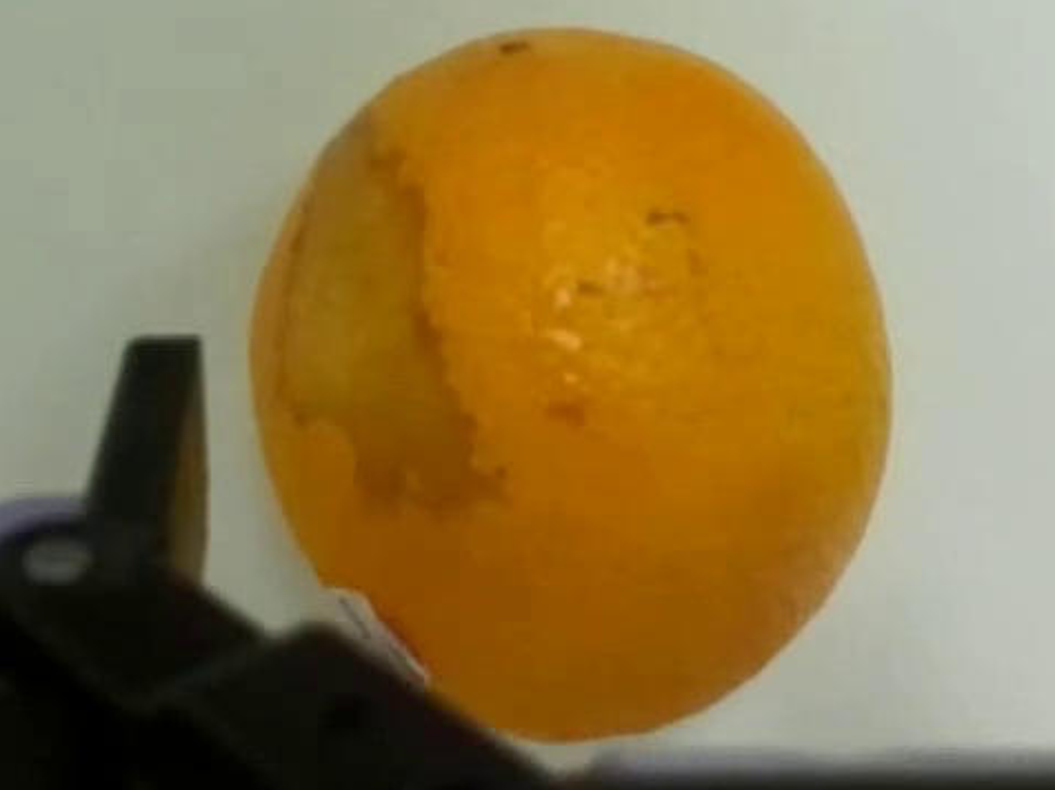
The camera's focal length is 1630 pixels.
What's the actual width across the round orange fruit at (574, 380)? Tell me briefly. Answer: Around 8.2 cm across.
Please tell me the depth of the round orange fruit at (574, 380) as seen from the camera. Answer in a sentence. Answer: The camera is 17.9 cm from the round orange fruit at (574, 380).
